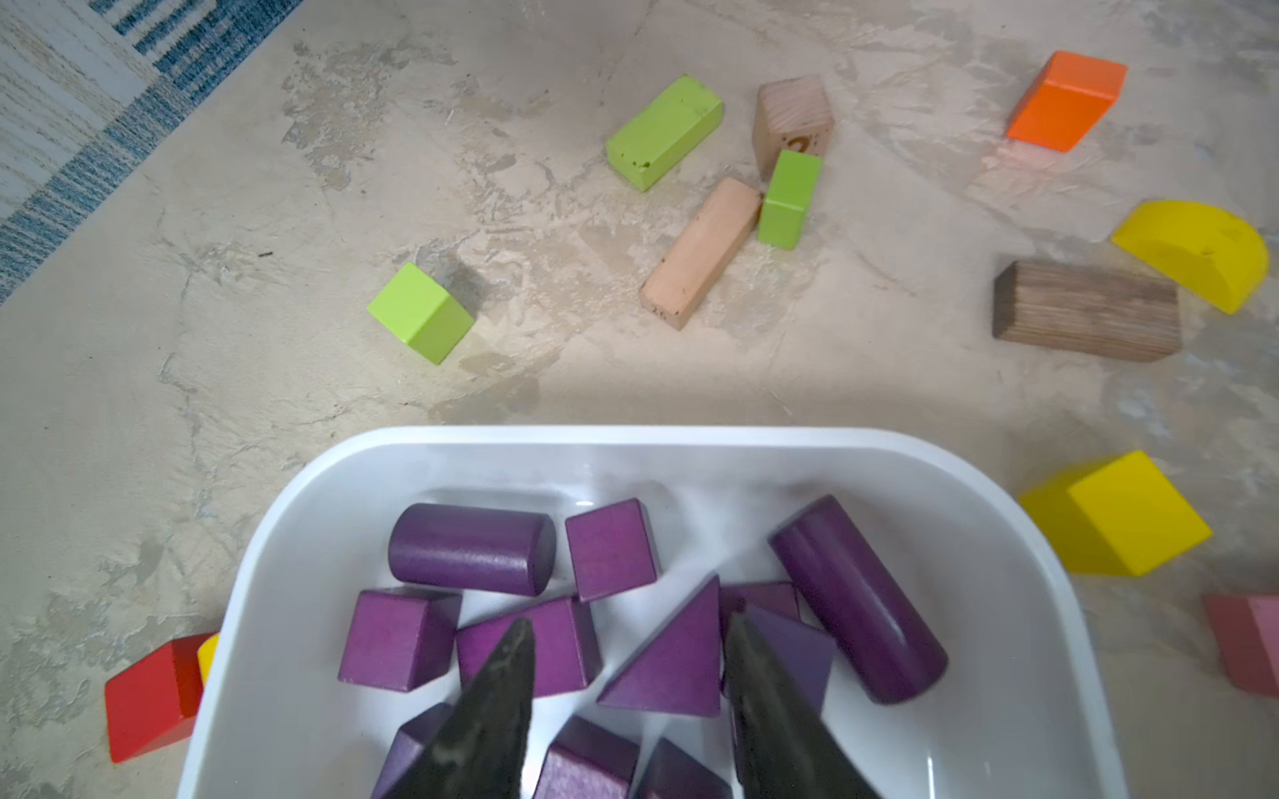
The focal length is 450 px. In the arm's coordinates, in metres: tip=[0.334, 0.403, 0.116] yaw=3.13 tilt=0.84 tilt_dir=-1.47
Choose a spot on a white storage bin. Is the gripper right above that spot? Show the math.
White storage bin: at (1006, 730)
Spot straight below the gripper: (659, 623)
Gap right in the image ≈ 0.101 m
Gap up in the image ≈ -0.025 m
Image right, in the arm's axes = (cos(yaw), sin(yaw)) = (cos(3.13), sin(3.13)) = (-1.000, 0.012)
Image up, in the arm's axes = (-sin(yaw), cos(yaw)) = (-0.012, -1.000)
Move = gap right * image right + gap up * image up = 0.101 * (-1.000, 0.012) + (-0.025) * (-0.012, -1.000) = (-0.101, 0.026) m
Target = tip + move = (0.334, 0.403) + (-0.101, 0.026) = (0.233, 0.429) m
Distance to move = sqrt((-0.101)^2 + 0.026^2) = 0.104 m
Lined up (within 0.02 m)? 0.104 >= 0.02, so no
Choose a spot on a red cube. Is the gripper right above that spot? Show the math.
Red cube: at (157, 689)
Spot straight below the gripper: (659, 623)
Gap right in the image ≈ -0.199 m
Gap up in the image ≈ -0.026 m
Image right, in the arm's axes = (cos(yaw), sin(yaw)) = (cos(3.13), sin(3.13)) = (-1.000, 0.012)
Image up, in the arm's axes = (-sin(yaw), cos(yaw)) = (-0.012, -1.000)
Move = gap right * image right + gap up * image up = -0.199 * (-1.000, 0.012) + (-0.026) * (-0.012, -1.000) = (0.199, 0.024) m
Target = tip + move = (0.334, 0.403) + (0.199, 0.024) = (0.533, 0.427) m
Distance to move = sqrt(0.199^2 + 0.024^2) = 0.200 m
Lined up (within 0.02 m)? 0.200 >= 0.02, so no
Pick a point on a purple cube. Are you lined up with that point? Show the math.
Purple cube: at (397, 656)
Spot straight below the gripper: (659, 623)
Gap right in the image ≈ -0.099 m
Gap up in the image ≈ -0.012 m
Image right, in the arm's axes = (cos(yaw), sin(yaw)) = (cos(3.13), sin(3.13)) = (-1.000, 0.012)
Image up, in the arm's axes = (-sin(yaw), cos(yaw)) = (-0.012, -1.000)
Move = gap right * image right + gap up * image up = -0.099 * (-1.000, 0.012) + (-0.012) * (-0.012, -1.000) = (0.099, 0.011) m
Target = tip + move = (0.334, 0.403) + (0.099, 0.011) = (0.433, 0.414) m
Distance to move = sqrt(0.099^2 + 0.011^2) = 0.100 m
Lined up (within 0.02 m)? 0.100 >= 0.02, so no
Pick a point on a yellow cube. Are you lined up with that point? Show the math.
Yellow cube: at (1116, 523)
Spot straight below the gripper: (659, 623)
Gap right in the image ≈ 0.156 m
Gap up in the image ≈ 0.031 m
Image right, in the arm's axes = (cos(yaw), sin(yaw)) = (cos(3.13), sin(3.13)) = (-1.000, 0.012)
Image up, in the arm's axes = (-sin(yaw), cos(yaw)) = (-0.012, -1.000)
Move = gap right * image right + gap up * image up = 0.156 * (-1.000, 0.012) + 0.031 * (-0.012, -1.000) = (-0.156, -0.029) m
Target = tip + move = (0.334, 0.403) + (-0.156, -0.029) = (0.178, 0.374) m
Distance to move = sqrt((-0.156)^2 + (-0.029)^2) = 0.159 m
Lined up (within 0.02 m)? 0.159 >= 0.02, so no
